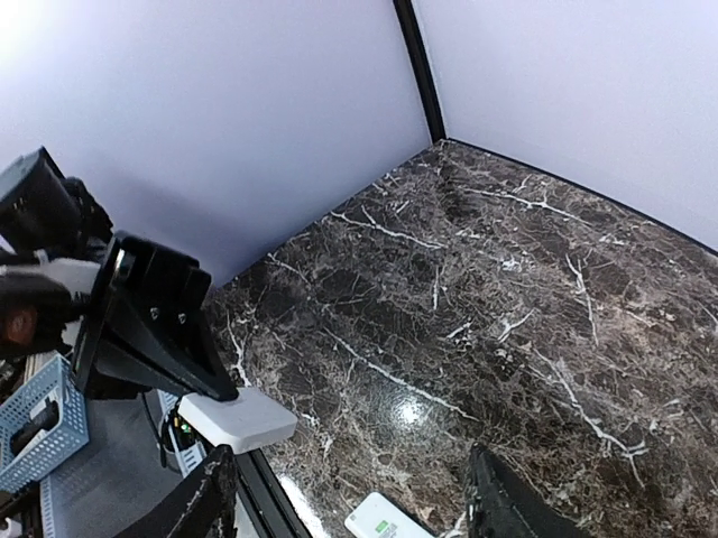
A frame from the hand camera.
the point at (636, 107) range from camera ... 0.45 m
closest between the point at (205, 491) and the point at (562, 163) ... The point at (205, 491)
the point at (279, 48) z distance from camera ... 0.65 m
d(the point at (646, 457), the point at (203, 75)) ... 0.87 m
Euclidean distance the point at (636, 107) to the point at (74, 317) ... 0.72 m
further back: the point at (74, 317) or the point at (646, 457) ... The point at (646, 457)
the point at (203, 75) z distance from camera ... 0.60 m
